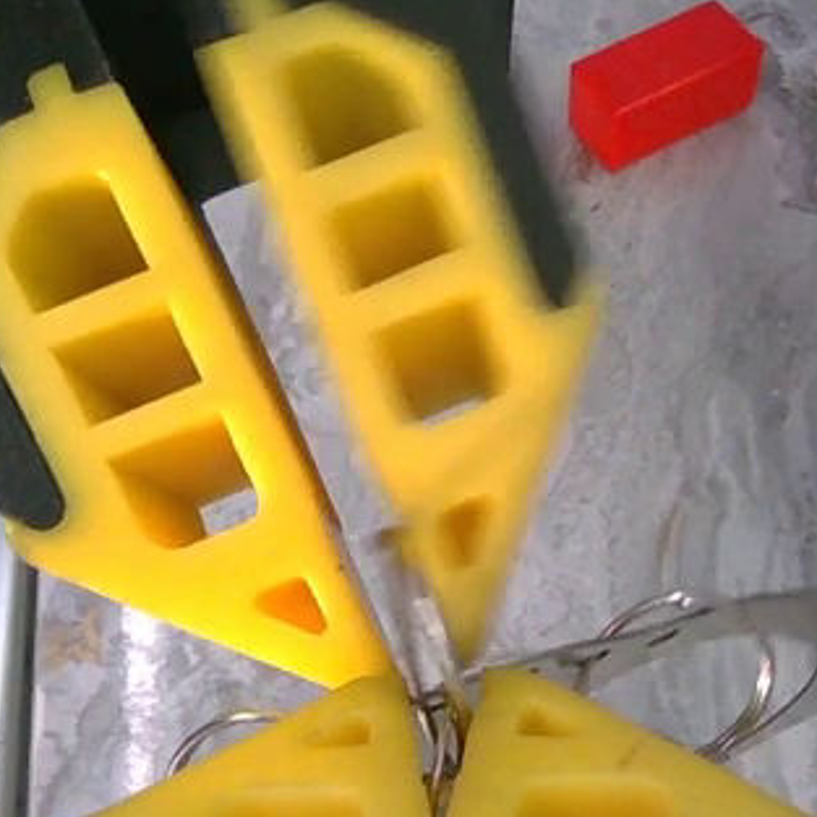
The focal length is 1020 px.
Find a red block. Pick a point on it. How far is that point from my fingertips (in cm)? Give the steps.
Where the fingertips would meet: at (437, 734), depth ~ 9.3 cm
Red block: at (674, 79), depth ~ 33.7 cm
Forward = object depth - fingertip depth = 33.7 - 9.3 = 24.4 cm
Right of the fingertips ~ 8.1 cm
Down from the fingertips ~ -12.4 cm
Straight-line distance = sqrt(forward**2 + right**2 + down**2) = sqrt(24.4**2 + 8.1**2 + (-12.4)**2) = 28.5 cm
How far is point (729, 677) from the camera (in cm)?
26.5
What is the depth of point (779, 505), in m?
0.288
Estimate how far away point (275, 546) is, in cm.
9.1
